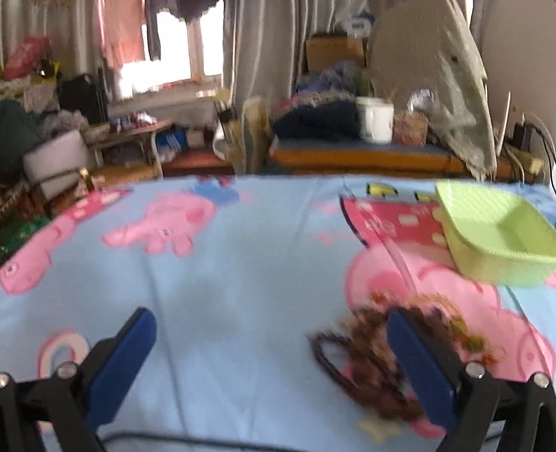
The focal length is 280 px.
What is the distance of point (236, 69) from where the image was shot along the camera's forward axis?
1440mm

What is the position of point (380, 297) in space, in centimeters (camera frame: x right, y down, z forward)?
(9.4, 6.5, 23.7)

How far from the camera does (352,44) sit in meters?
1.22

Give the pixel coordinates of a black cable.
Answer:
[266,448]

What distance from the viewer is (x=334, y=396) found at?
0.16 m

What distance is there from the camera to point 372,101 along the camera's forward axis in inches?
21.24

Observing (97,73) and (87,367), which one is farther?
(97,73)

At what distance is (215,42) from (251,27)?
1.318 feet

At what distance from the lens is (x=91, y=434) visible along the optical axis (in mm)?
38

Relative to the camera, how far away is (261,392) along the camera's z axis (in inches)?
6.57

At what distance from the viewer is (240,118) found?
4.071 ft

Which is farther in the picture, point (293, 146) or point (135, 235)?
point (293, 146)

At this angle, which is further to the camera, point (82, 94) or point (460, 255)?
point (82, 94)

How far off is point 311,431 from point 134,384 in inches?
5.27

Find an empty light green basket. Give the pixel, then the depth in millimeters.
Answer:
(505, 240), 292 millimeters

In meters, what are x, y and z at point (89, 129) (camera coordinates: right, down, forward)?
(-1.231, -0.649, 1.451)

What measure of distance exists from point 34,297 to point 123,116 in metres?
1.67

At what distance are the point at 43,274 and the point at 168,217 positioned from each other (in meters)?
0.20

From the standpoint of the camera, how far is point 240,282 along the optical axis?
0.27 meters
